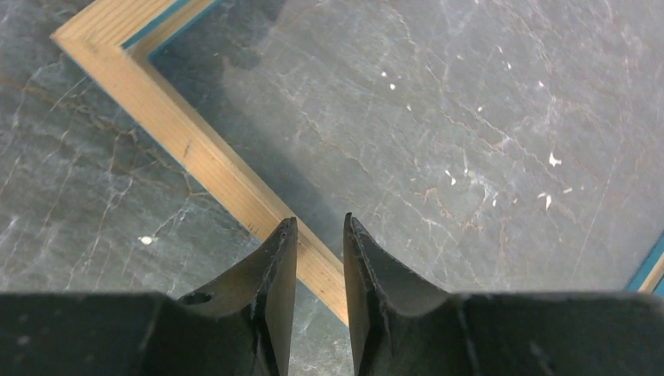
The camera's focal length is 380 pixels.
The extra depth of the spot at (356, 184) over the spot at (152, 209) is 3.3cm.
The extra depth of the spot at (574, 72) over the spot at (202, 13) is 8.1cm.
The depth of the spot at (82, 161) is 14.3cm.
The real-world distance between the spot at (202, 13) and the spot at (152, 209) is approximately 8.3cm.
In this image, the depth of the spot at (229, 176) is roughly 15.5cm.
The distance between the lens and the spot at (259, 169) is 16.8cm.
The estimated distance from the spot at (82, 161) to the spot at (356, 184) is 11.6cm.
